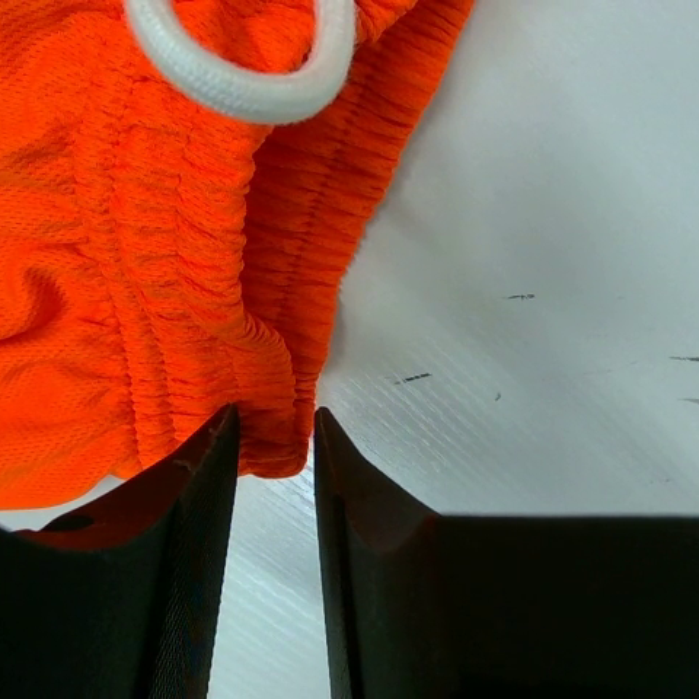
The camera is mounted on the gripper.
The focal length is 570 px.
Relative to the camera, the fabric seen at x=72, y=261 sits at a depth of 0.143 metres.
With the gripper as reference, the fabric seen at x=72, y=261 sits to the left.
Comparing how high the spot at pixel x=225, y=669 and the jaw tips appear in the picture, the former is lower.
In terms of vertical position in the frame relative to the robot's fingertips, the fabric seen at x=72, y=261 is further up.
